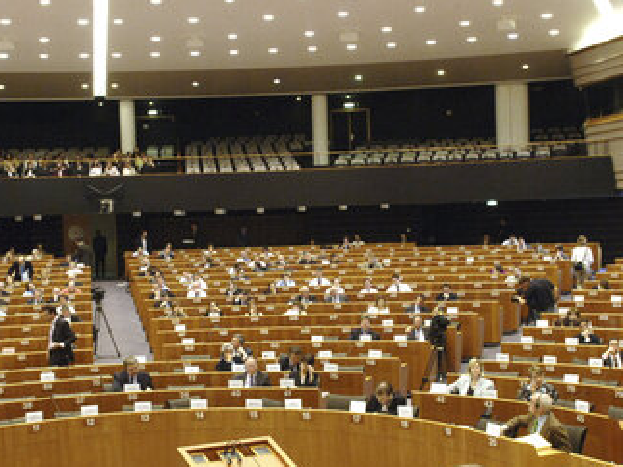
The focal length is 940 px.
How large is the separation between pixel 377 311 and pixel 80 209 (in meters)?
13.0

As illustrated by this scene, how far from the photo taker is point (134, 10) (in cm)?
1892

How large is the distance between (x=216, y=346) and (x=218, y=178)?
13.3 metres

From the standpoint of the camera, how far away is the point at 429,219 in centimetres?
2857

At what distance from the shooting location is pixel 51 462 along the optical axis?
849cm

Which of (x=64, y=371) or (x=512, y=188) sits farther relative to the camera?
(x=512, y=188)

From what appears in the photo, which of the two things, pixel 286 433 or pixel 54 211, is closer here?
pixel 286 433

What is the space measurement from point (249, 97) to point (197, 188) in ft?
18.8

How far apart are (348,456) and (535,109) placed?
70.9 ft

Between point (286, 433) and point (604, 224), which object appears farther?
point (604, 224)

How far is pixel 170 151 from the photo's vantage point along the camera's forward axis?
96.0ft

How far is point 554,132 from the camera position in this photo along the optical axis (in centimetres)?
2745

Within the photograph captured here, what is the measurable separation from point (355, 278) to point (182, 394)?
8640 millimetres

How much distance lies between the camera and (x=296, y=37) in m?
22.1

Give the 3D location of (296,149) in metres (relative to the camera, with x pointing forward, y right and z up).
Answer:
(29.13, -0.50, 2.57)

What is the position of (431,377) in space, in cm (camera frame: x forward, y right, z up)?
(1185, 150, -182)

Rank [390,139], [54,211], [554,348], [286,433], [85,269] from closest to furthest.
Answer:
[286,433] < [554,348] < [85,269] < [54,211] < [390,139]

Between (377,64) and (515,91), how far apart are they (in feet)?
15.0

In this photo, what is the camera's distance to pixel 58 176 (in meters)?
24.4

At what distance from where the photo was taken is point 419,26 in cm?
2132

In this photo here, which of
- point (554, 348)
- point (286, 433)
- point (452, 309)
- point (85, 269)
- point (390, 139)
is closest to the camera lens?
point (286, 433)

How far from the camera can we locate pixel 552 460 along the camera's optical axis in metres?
6.87

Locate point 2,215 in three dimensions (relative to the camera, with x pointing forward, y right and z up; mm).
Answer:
(23878, -8005, 474)
